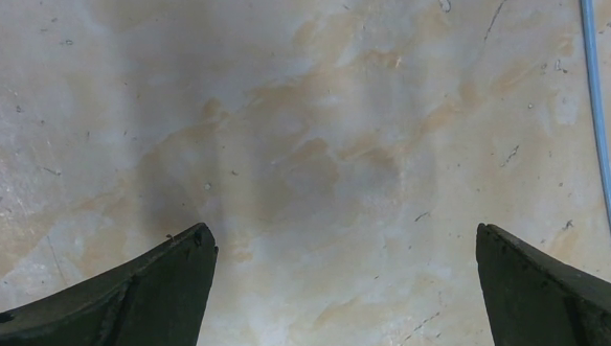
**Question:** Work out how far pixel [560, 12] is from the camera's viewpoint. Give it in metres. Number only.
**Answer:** 0.166

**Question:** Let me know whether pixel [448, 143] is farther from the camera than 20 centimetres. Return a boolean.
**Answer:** False

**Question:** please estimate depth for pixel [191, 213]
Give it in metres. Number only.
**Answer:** 0.155

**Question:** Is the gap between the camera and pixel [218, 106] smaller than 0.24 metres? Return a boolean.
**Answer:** True

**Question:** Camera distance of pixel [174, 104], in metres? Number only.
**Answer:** 0.143

